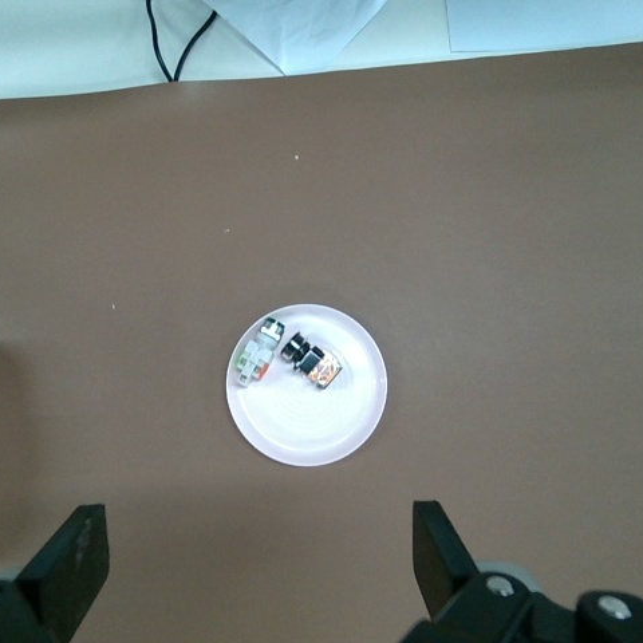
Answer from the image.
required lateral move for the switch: right
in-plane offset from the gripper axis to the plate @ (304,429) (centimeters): right 3; down 11
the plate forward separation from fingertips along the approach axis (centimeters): 43
